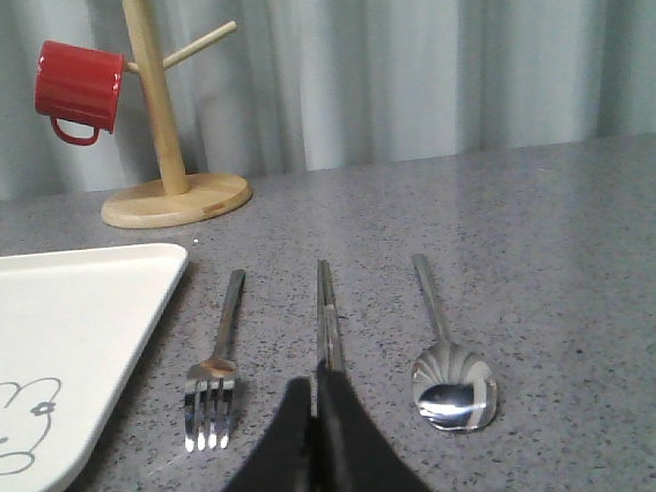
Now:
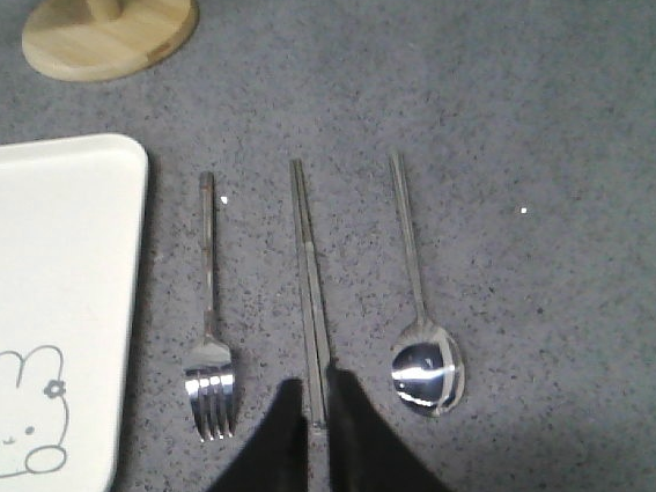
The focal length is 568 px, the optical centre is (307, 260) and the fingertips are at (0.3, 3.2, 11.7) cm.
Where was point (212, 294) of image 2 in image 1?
[227, 338]
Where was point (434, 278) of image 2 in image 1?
[460, 330]
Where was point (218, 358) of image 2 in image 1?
[221, 372]
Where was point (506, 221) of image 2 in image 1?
[532, 293]
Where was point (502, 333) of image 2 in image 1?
[539, 368]
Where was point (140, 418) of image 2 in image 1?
[125, 434]
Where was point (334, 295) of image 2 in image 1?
[354, 343]
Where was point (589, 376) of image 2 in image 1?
[647, 400]
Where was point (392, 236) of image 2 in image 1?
[416, 304]
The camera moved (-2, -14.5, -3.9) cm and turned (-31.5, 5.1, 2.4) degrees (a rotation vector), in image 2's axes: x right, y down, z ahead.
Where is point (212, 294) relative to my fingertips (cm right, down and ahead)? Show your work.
Match in image 1: (227, 338)
Lens distortion: small
With the camera's turn undone = (227, 338) rotated by (31.5, -5.1, -2.4) degrees = (161, 14)
Shift in y = 14 - 294 = -280 px
Pixels from centre = 14 - 260 = -246 px
Depth = (focal length · move down - pixels from centre · move ahead) / shift = (568 · (-14.5) - (-246) · (-3.9)) / (-280) = (-8236 - 959.4) / (-280) = -9195.4 / (-280) = 32.8 cm
Right of the camera = (x - centre x) · depth / focal length = (212 - 307) · 32.8 / 568 = -5.5 cm
Down from the camera = (y - centre y) · depth / focal length = (294 - 260) · 32.8 / 568 = 2.0 cm
From the fingertips = (right, down, depth) - fingertips = (-5.5, 2.0, 32.8) - (0.3, 3.2, 11.7) = (-5.8, -1.2, 21.1) cm
Between the fingers? no
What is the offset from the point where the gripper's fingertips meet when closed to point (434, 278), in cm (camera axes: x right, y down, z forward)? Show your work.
Match in image 1: (460, 330)
Lens distortion: small
With the camera's turn undone = (460, 330) rotated by (31.5, -5.1, -2.4) degrees = (413, -3)
Shift in y = -3 - 278 = -281 px
Pixels from centre = -3 - 260 = -263 px
Depth = (focal length · move down - pixels from centre · move ahead) / shift = (568 · (-14.5) - (-263) · (-3.9)) / (-281) = (-8236 - 1025.7) / (-281) = -9261.7 / (-281) = 33.0 cm
Right of the camera = (x - centre x) · depth / focal length = (434 - 307) · 33.0 / 568 = 7.4 cm
Down from the camera = (y - centre y) · depth / focal length = (278 - 260) · 33.0 / 568 = 1.0 cm
From the fingertips = (right, down, depth) - fingertips = (7.4, 1.0, 33.0) - (0.3, 3.2, 11.7) = (7.1, -2.2, 21.3) cm
Between the fingers? no
